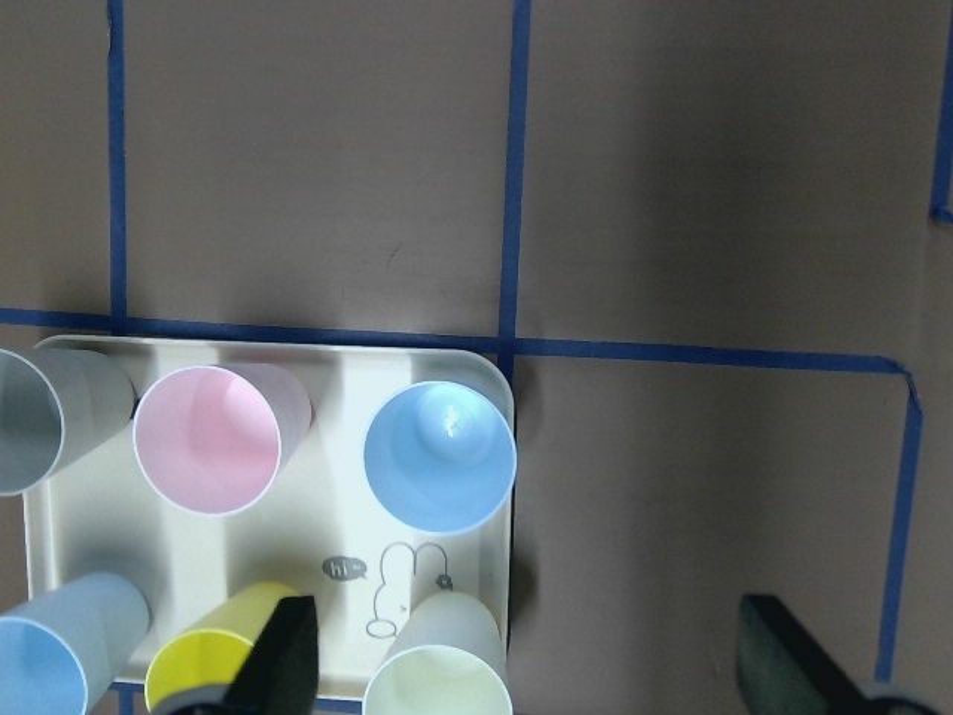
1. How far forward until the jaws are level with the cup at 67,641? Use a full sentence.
Counting only the direction the gripper points, the cup at 67,641 is ahead of the jaw tips by 19.3 cm.
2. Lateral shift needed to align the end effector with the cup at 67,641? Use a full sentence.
The side-to-side move that centers the gripper on the cup at 67,641 is 23.4 cm left.
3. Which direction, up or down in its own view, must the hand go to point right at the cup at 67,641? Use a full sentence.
As shown by the wrist cam, the gripper reaches the cup at 67,641 in aim by moving down.
